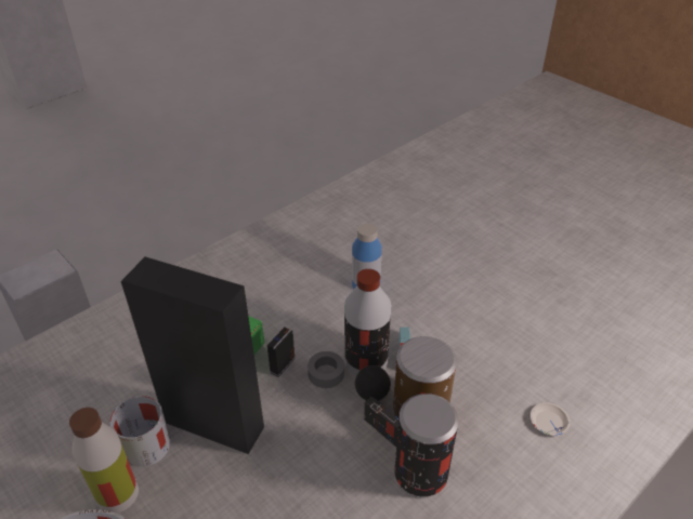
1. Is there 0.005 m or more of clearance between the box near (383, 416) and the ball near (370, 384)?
yes
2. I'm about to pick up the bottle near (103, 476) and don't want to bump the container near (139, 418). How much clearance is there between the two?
0.013 m
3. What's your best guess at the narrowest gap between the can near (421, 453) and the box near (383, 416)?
0.009 m
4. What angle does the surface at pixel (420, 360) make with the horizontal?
0 degrees
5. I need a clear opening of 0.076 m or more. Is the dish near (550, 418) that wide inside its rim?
no
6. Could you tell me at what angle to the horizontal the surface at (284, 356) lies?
90 degrees
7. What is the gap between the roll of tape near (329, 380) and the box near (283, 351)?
0.028 m
